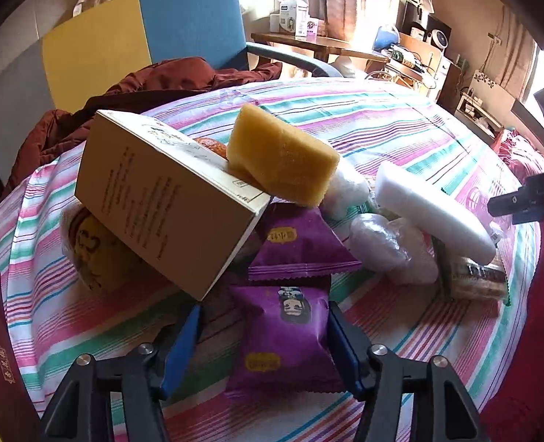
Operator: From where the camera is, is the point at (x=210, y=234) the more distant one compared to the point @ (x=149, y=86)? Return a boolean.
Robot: false
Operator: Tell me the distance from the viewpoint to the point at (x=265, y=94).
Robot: 29.8cm
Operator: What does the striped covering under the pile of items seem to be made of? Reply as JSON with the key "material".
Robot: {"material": "fabric"}
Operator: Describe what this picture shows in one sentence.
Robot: A dark gripper reaches toward a purple packet among a pile of wrapped snacks and a box on a colourful striped cloth, with furniture in the background.
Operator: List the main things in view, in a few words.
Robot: Purple packets, box, other wrapped items, striped cloth, gripper fingers
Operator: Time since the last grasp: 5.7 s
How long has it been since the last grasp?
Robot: It has been 5.7 seconds since the last grasp.
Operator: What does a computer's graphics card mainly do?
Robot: It mainly produces the images that are shown on the screen.
